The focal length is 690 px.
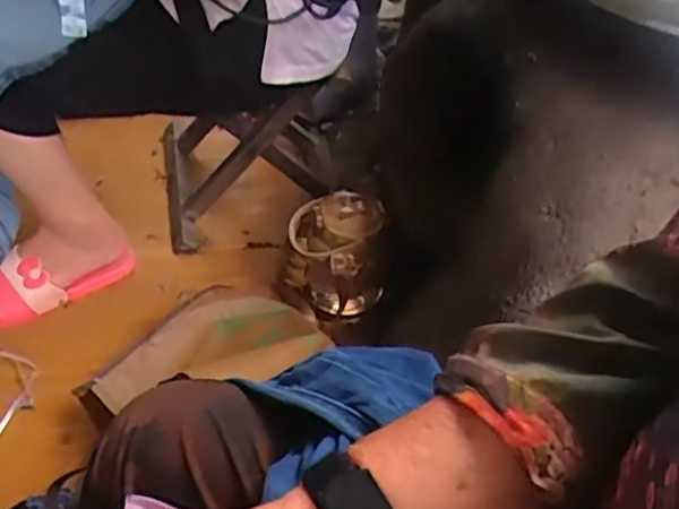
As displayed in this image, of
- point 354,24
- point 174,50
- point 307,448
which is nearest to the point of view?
point 307,448

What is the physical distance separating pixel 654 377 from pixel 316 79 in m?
0.653

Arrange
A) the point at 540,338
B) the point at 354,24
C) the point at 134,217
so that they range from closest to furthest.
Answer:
the point at 540,338
the point at 354,24
the point at 134,217

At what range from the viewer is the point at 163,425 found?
413 mm

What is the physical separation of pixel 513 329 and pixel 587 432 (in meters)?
0.052

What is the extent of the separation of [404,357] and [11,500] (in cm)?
56.6

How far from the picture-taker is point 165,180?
1217 millimetres

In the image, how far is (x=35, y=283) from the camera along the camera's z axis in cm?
95.4

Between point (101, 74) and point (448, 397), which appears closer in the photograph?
point (448, 397)

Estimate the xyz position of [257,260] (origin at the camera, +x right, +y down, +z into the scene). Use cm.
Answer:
(-12.6, 1.0, 106.5)

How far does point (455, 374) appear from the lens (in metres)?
0.308

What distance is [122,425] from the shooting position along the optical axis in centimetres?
42.1

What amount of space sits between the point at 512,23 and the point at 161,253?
63.9cm

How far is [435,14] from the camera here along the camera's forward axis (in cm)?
82.3

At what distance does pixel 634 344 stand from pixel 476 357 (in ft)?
0.214

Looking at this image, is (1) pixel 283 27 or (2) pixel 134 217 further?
(2) pixel 134 217

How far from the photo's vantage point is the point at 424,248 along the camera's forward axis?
3.193 feet

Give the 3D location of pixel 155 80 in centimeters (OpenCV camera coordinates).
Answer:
(-21.1, -19.9, 79.6)

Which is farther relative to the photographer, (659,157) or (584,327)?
(659,157)

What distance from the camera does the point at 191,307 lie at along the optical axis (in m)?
0.870

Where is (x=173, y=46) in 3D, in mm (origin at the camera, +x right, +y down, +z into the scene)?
(-183, -229, 764)

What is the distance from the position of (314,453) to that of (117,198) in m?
0.868

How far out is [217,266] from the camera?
1.037 metres
